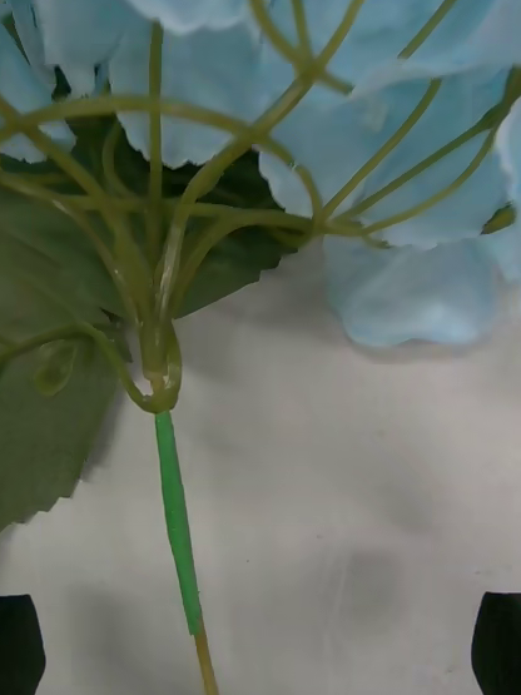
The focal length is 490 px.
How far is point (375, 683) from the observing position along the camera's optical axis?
4.90 inches

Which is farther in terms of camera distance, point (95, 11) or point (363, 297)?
point (363, 297)

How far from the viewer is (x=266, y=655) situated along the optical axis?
0.125 m

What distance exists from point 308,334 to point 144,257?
0.047 m

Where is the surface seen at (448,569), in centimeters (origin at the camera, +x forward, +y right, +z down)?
(12.1, 4.7, 5.5)

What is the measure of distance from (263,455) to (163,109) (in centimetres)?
8.1

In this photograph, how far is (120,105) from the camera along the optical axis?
0.065 metres

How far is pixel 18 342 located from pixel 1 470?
0.105 feet

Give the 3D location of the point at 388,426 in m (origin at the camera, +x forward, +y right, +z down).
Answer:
(0.118, 0.031, 0.019)

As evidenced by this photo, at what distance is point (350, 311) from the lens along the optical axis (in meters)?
0.112

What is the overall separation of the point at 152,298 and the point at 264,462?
5.5 cm

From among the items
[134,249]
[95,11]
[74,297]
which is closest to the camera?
[95,11]

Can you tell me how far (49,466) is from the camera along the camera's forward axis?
0.118 meters

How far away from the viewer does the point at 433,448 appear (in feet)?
0.388

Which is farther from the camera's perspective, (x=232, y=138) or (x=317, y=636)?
(x=317, y=636)

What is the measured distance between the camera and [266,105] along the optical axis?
64 mm

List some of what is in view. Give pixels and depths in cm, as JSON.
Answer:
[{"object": "stem", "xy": [177, 515], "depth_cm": 8.9}]

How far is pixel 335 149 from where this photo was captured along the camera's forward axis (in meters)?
0.075
